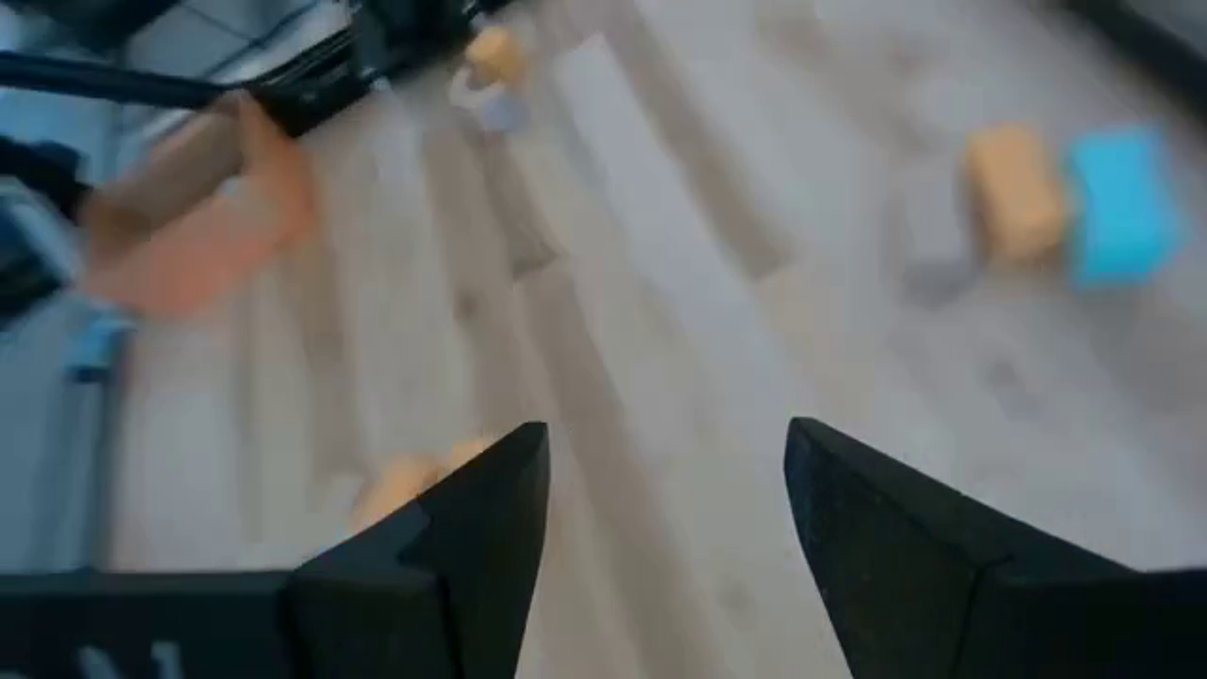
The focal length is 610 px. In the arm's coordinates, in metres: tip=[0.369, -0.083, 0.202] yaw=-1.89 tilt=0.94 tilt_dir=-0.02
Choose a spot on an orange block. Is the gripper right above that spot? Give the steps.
Orange block: at (1015, 180)
Where the gripper would land: (804, 596)
Error right in the picture: about 0.128 m
Error up in the picture: about 0.172 m
Picture right, in the arm's axes = (cos(yaw), sin(yaw)) = (cos(-1.89), sin(-1.89)) = (-0.314, -0.949)
Picture up, in the arm's axes = (-sin(yaw), cos(yaw)) = (0.949, -0.314)
Move = error right * picture right + error up * picture up = 0.128 * (-0.314, -0.949) + 0.172 * (0.949, -0.314) = (0.123, -0.175) m
Goal = tip + move = (0.369, -0.083) + (0.123, -0.175) = (0.492, -0.258) m
Length of the move = sqrt(0.123^2 + (-0.175)^2) = 0.214 m
Lined up (within 0.02 m)? 0.214 >= 0.02, so no
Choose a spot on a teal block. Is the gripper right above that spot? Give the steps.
Teal block: at (1124, 238)
Where the gripper would land: (804, 596)
Error right in the picture: about 0.158 m
Error up in the picture: about 0.131 m
Picture right, in the arm's axes = (cos(yaw), sin(yaw)) = (cos(-1.89), sin(-1.89)) = (-0.314, -0.949)
Picture up, in the arm's axes = (-sin(yaw), cos(yaw)) = (0.949, -0.314)
Move = error right * picture right + error up * picture up = 0.158 * (-0.314, -0.949) + 0.131 * (0.949, -0.314) = (0.075, -0.191) m
Goal = tip + move = (0.369, -0.083) + (0.075, -0.191) = (0.444, -0.274) m
Length of the move = sqrt(0.075^2 + (-0.191)^2) = 0.205 m
Lined up (within 0.02 m)? 0.205 >= 0.02, so no
